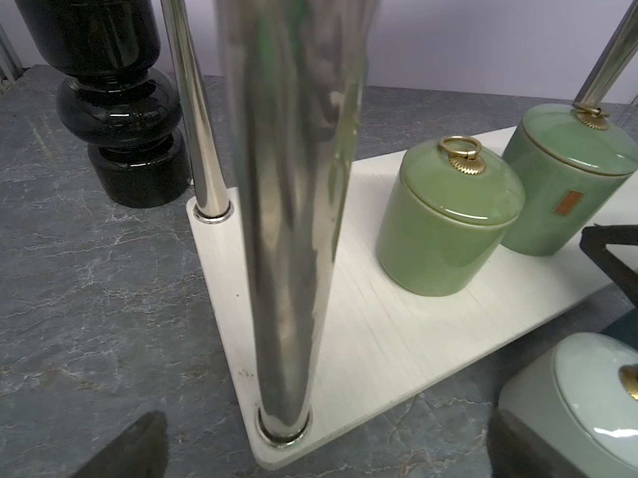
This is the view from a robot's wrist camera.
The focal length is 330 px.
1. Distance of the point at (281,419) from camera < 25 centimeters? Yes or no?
yes
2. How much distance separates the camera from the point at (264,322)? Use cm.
Approximately 8.2 centimeters.
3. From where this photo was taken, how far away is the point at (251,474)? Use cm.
20.8 centimeters.
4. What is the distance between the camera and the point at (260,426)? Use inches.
Close to 6.5 inches.
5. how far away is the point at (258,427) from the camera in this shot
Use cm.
Roughly 16.5 centimeters from the viewpoint.
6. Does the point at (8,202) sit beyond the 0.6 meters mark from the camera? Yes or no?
no
